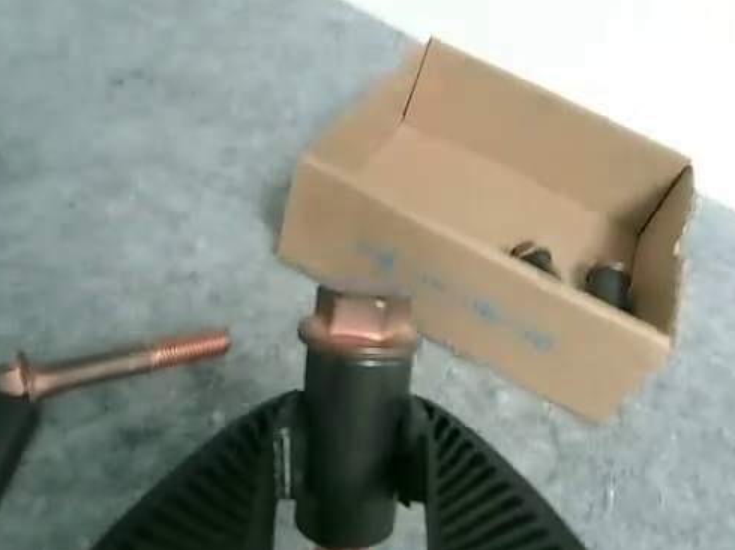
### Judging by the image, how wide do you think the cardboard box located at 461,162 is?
15.2cm

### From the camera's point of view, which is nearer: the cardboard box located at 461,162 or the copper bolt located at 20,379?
The copper bolt

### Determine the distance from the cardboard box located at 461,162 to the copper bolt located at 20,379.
24.7cm

